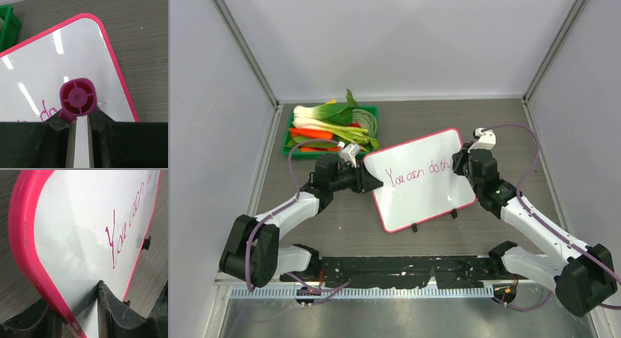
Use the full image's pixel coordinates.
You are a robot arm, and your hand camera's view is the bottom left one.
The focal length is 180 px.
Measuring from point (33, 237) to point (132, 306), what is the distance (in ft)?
1.10

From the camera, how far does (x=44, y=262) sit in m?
0.07

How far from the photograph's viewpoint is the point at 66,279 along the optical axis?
9.6cm

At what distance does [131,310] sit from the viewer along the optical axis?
0.09 meters

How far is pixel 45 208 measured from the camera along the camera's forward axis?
2.73 inches

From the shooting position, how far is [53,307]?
8.8cm

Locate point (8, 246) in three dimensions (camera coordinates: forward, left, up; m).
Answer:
(0.221, 0.091, 0.009)

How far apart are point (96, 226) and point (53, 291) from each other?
0.06m

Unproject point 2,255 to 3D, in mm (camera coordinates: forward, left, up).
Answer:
(214, 96, -2)

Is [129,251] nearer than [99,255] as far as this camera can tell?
No

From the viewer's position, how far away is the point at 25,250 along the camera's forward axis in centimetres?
6.3

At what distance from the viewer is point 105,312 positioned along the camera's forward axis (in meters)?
0.09

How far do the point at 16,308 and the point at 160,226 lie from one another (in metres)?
0.43

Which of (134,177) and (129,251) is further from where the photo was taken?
(129,251)

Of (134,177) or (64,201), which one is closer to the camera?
(64,201)

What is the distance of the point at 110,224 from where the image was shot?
0.15 m

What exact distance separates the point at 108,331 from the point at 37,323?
0.03m
